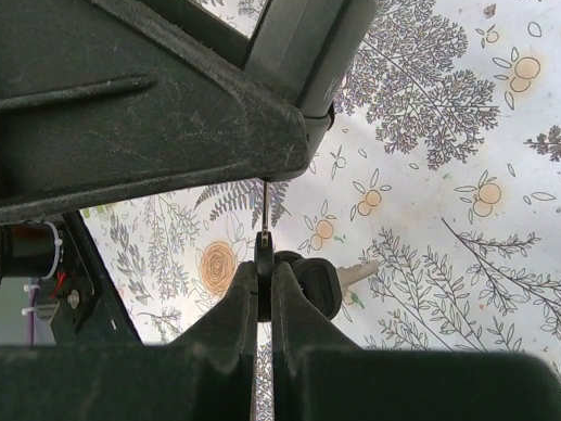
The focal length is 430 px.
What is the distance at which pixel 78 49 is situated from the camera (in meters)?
0.088

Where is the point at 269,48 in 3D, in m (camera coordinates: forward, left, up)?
(0.092, 0.002, 0.035)

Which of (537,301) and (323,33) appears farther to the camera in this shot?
(537,301)

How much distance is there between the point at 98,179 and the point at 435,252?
17.3 cm

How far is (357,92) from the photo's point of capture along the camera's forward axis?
25.7 centimetres

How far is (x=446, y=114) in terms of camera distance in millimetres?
221

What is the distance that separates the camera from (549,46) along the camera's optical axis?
19.4cm

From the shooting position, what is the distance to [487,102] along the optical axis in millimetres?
209

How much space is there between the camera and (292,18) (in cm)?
8.9

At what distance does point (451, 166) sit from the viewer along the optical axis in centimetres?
21.6

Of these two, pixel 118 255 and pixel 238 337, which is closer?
pixel 238 337

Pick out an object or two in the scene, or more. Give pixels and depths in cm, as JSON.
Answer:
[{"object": "spare key", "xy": [328, 280], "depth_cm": 17.7}]

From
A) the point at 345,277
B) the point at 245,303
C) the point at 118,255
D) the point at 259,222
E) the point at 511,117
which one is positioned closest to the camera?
the point at 245,303

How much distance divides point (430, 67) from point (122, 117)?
0.188m

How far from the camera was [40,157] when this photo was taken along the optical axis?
95 mm

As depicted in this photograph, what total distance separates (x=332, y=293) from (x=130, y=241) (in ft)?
0.905

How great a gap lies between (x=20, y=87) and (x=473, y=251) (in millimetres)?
194

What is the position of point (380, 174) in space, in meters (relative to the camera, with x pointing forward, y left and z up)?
(0.241, -0.056, 0.020)
